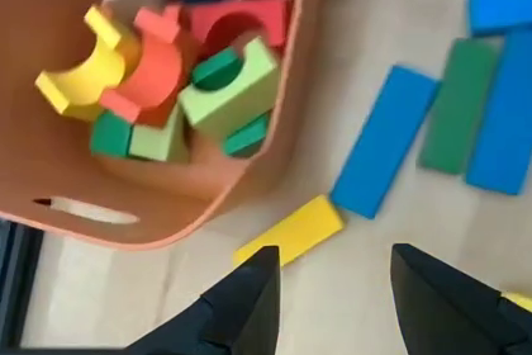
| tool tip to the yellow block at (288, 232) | 6 inches. |
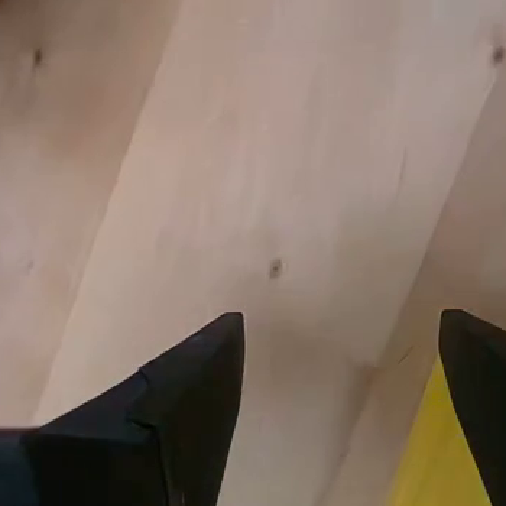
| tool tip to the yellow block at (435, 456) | 2 inches. |
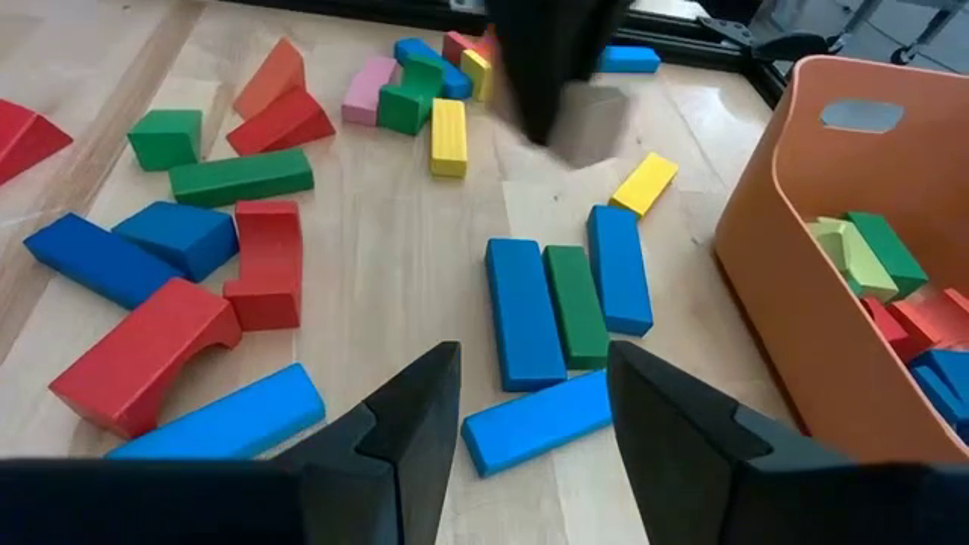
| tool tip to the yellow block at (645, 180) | 11 inches. |
